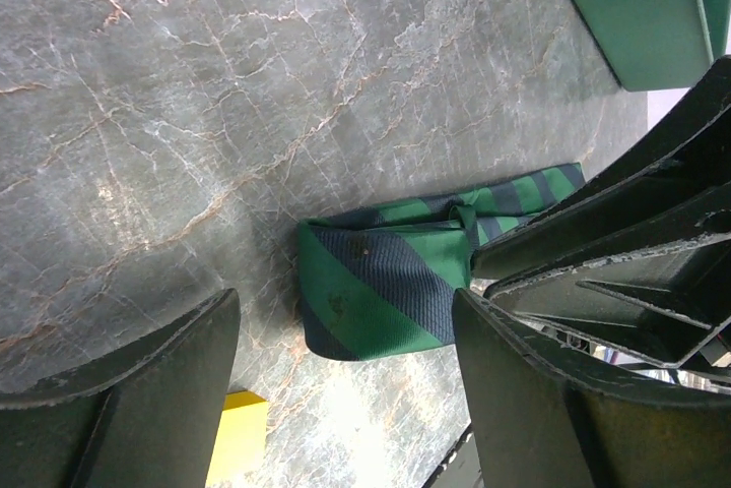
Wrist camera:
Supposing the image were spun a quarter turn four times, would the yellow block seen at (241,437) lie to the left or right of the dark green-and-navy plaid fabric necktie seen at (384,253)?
left
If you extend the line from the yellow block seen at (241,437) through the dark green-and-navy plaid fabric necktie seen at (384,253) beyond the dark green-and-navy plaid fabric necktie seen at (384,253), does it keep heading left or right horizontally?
right
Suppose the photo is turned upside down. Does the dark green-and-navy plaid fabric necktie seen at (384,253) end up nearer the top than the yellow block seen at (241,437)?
no
